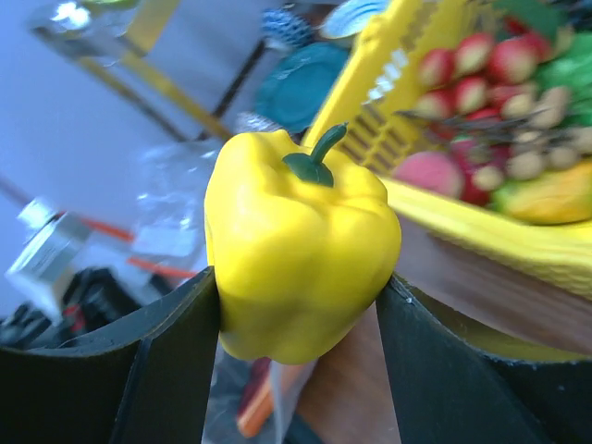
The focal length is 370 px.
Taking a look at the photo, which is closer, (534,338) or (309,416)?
(534,338)

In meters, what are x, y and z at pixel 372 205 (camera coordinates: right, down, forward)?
(0.023, -0.007, 0.122)

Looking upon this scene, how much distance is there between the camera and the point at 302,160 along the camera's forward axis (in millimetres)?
127

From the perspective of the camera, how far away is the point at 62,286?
0.27 m

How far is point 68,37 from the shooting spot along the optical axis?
0.46m

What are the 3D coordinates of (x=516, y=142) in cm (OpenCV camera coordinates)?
(19.7, -7.8, 33.2)

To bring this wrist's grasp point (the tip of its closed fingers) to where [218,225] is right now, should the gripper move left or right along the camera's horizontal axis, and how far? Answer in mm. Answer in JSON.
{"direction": "left", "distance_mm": 27}

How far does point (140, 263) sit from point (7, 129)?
32.0cm

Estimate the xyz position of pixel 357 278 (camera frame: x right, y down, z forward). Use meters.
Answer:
(0.017, 0.016, 0.117)

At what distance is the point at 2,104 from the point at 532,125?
72.9 centimetres

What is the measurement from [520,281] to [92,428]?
1.484ft

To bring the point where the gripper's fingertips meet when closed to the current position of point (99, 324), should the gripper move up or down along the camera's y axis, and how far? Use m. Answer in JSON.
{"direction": "down", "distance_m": 0.060}

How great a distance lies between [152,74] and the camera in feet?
1.31

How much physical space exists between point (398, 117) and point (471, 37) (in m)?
0.10

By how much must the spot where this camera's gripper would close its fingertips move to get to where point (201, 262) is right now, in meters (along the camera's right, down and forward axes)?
(-0.186, 0.045, 0.516)

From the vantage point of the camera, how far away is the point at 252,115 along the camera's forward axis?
0.57 metres

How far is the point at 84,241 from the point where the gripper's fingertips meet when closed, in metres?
0.20

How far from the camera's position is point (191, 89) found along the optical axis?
2.487ft

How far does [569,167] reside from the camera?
1.046ft

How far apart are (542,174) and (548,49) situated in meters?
0.11

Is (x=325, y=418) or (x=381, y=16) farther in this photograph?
(x=325, y=418)

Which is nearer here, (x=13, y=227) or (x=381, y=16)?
(x=381, y=16)

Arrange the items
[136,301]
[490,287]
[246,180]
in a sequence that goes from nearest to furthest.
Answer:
[246,180], [136,301], [490,287]

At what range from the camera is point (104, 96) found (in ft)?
2.16

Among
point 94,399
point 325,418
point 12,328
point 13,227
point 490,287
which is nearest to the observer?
point 94,399

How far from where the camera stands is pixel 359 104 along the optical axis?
1.166ft

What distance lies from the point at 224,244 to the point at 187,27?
0.74 m
